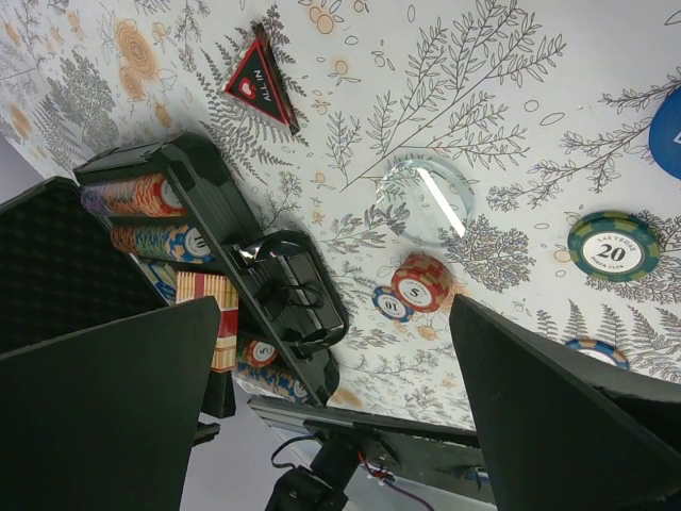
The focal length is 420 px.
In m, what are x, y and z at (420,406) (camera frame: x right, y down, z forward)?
(0.090, 0.164, 0.458)

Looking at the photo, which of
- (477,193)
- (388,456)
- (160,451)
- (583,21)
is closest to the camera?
(160,451)

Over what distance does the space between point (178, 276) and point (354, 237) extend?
20.1 cm

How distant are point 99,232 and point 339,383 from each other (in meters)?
0.348

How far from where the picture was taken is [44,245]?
0.460 meters

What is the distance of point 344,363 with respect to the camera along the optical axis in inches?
19.44

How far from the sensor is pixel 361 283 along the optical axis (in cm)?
36.9

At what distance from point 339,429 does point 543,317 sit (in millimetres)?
438

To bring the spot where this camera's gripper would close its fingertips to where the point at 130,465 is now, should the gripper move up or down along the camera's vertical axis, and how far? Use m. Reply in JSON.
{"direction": "down", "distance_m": 0.025}

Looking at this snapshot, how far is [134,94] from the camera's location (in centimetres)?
37.8

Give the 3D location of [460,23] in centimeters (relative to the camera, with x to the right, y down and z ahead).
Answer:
(5.6, -10.8, 19.1)

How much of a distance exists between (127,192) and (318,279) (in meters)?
0.185

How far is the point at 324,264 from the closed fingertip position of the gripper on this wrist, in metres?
0.234

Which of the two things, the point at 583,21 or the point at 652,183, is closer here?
the point at 583,21

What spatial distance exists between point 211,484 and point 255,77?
81.7 centimetres

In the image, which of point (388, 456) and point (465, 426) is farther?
point (388, 456)

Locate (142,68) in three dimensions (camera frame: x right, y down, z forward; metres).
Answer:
(-0.165, -0.158, 0.347)

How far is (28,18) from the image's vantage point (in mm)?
398

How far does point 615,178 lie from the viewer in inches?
7.73

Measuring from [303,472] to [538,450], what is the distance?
586 millimetres

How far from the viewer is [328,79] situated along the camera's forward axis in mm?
252

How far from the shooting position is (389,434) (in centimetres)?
54.5

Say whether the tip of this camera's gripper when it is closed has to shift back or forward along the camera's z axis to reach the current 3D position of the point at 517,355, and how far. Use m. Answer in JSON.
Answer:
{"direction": "back", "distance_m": 0.052}

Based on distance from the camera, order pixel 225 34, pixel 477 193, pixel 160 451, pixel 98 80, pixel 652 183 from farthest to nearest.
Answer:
pixel 98 80, pixel 225 34, pixel 477 193, pixel 652 183, pixel 160 451

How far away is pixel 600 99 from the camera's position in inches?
7.07

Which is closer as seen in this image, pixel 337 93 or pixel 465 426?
pixel 337 93

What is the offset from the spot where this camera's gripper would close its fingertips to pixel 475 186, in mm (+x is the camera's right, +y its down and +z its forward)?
(82, -58, 93)
